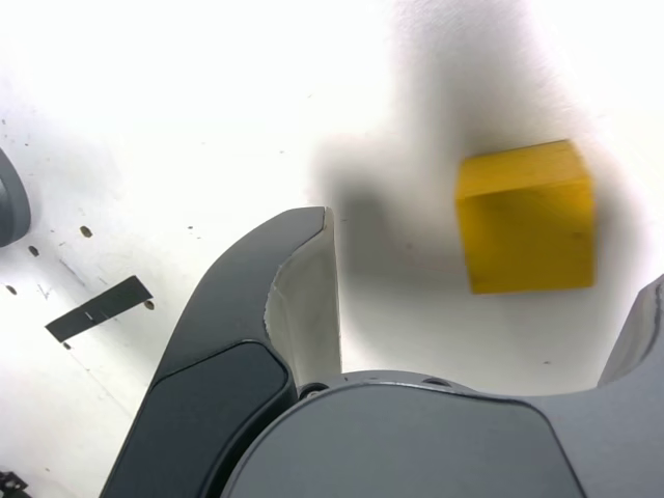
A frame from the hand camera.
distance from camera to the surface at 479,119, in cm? The depth is 15.7 centimeters.
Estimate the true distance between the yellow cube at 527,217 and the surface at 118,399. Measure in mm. Somewhere around 391 millimeters.
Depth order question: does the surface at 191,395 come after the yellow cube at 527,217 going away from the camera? No
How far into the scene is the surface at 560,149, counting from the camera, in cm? It's roughly 14.5 centimeters from the lens.
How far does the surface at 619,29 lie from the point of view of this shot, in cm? Somewhere near 13.0 centimeters.
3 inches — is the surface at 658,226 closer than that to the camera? No
